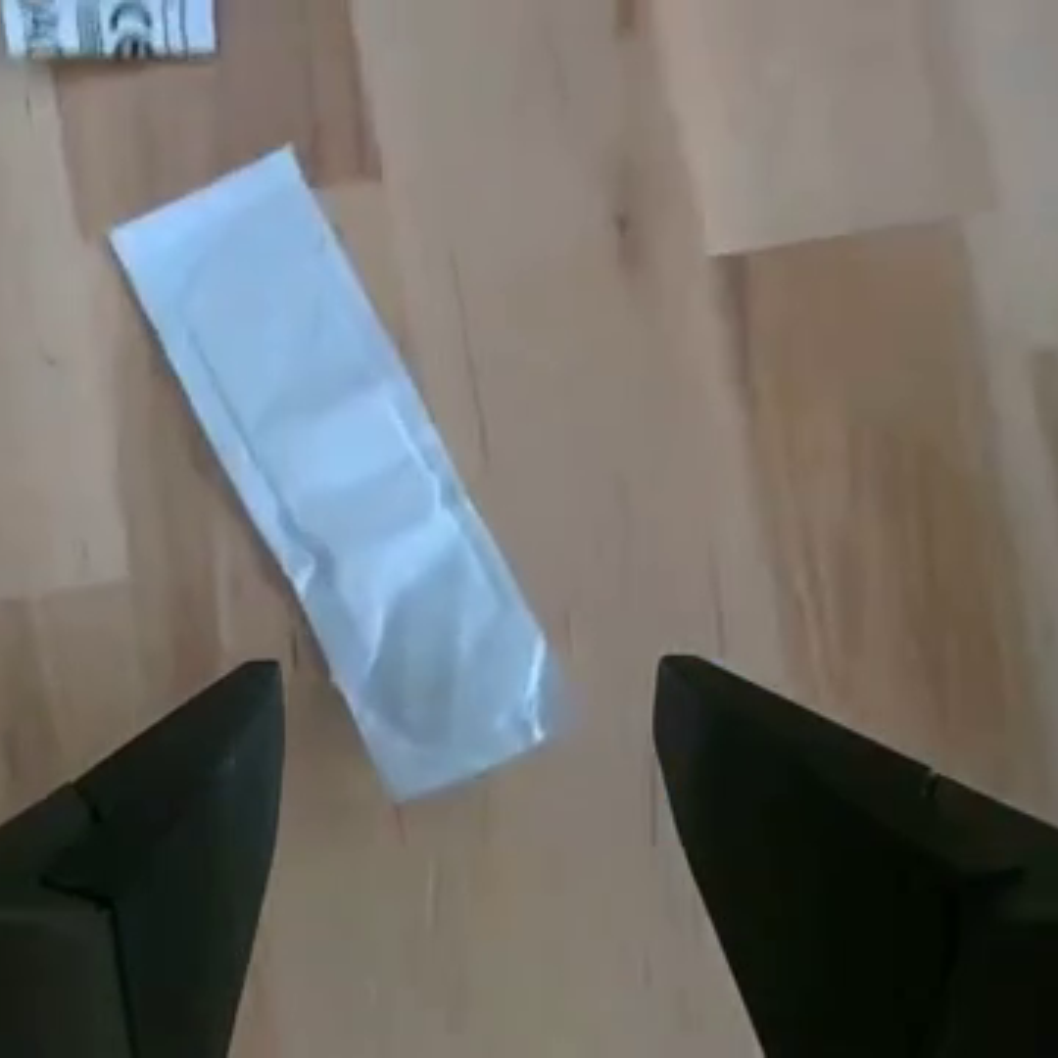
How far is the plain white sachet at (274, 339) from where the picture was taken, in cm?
About 13.2 centimeters from the camera.
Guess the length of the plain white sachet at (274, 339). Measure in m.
Around 0.090 meters long.
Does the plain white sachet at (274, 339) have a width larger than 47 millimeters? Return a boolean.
False
